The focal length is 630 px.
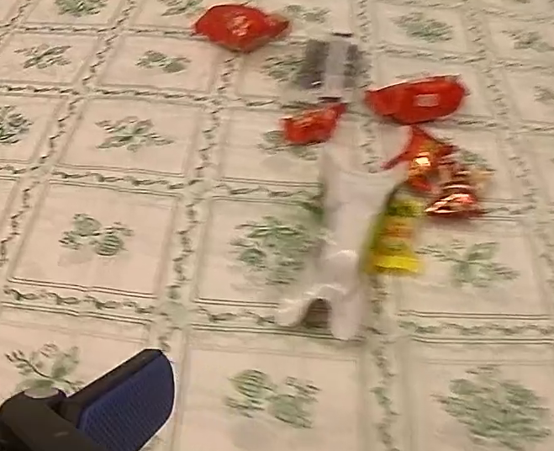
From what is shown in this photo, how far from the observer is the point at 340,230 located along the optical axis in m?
0.307

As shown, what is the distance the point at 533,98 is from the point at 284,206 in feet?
0.737

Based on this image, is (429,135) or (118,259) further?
(429,135)

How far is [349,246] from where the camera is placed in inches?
11.89

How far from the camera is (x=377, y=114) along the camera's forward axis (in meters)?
0.415

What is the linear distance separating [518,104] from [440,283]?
19.0 centimetres

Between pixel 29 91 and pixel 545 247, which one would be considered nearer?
pixel 545 247

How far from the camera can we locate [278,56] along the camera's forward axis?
461 mm

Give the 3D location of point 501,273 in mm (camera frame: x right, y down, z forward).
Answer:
(119, 26, 321)

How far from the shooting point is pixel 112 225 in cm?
33.6

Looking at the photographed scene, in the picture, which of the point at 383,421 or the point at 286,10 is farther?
the point at 286,10

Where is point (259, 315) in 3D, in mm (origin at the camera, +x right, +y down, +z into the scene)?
(-9, 43, 300)

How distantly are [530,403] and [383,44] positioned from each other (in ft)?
1.027

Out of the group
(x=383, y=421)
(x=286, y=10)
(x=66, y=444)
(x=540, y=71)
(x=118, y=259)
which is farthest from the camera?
(x=286, y=10)

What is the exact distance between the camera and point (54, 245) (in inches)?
12.75

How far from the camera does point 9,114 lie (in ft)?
1.319

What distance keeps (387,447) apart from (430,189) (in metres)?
0.161

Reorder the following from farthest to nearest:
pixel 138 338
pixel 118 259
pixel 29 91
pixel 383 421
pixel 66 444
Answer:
1. pixel 29 91
2. pixel 118 259
3. pixel 138 338
4. pixel 383 421
5. pixel 66 444

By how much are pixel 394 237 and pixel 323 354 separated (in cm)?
7.8

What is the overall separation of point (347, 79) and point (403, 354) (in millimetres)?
198

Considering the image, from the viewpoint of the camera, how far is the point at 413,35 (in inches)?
19.38

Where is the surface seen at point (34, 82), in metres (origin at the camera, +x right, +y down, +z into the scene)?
(-0.180, -0.101, 0.428)

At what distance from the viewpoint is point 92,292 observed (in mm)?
305
